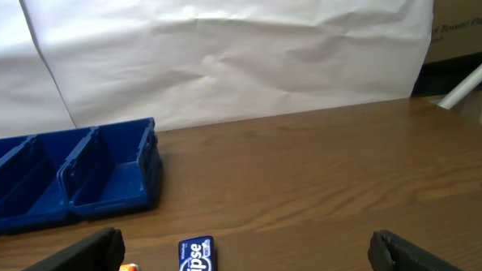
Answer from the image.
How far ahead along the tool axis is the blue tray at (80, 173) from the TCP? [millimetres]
I'd say 229 millimetres.
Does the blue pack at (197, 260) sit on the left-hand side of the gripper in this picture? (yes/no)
yes
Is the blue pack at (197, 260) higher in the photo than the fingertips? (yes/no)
No.
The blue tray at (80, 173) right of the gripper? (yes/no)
no
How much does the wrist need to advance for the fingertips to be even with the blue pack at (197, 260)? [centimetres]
Around 11 centimetres to go.
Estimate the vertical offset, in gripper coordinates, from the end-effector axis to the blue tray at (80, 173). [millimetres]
You'd move 130 millimetres down.
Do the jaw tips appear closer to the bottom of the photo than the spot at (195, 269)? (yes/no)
No.
